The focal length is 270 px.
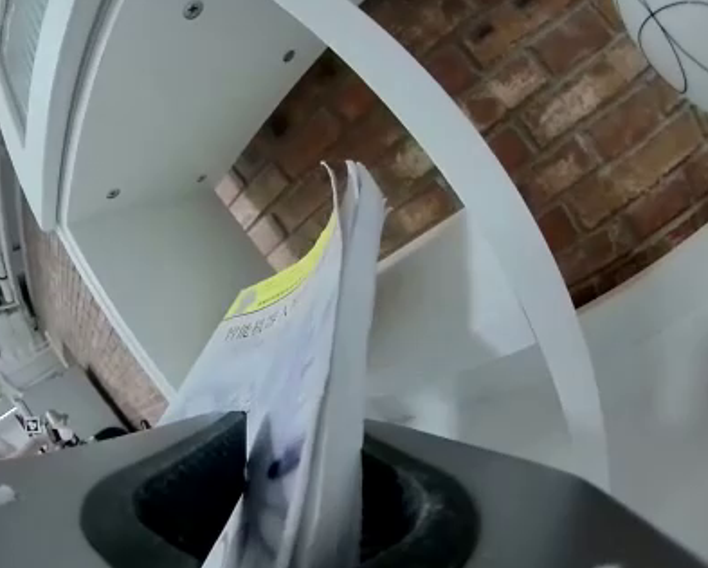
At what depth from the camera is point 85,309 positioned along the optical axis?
0.941 m

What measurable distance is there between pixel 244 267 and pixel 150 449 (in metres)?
0.310

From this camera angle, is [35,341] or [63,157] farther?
[35,341]

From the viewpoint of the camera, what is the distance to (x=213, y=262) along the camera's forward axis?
303 millimetres

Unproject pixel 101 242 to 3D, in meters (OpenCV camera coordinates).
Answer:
(-0.245, -0.041, 0.192)

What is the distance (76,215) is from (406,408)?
19.62 inches

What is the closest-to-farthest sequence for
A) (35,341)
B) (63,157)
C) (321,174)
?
1. (63,157)
2. (321,174)
3. (35,341)

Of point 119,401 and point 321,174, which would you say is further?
point 119,401

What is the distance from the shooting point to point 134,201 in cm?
22.6

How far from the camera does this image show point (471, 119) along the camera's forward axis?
311 mm

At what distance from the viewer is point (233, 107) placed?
22.8cm

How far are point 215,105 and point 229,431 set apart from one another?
0.887 feet

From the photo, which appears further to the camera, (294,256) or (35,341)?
(35,341)

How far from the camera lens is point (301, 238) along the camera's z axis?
0.445 metres

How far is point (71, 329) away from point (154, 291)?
77.29 inches

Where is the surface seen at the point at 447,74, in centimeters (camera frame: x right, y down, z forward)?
(13.0, -25.2, 29.3)

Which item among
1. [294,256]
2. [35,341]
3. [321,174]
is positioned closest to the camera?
[321,174]

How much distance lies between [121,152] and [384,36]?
0.749 feet

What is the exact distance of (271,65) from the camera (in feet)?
0.697

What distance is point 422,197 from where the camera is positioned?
0.366 m

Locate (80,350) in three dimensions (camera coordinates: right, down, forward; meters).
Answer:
(-1.896, 0.517, 1.280)

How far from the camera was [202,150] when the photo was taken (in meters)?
0.253

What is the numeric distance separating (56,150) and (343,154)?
340mm
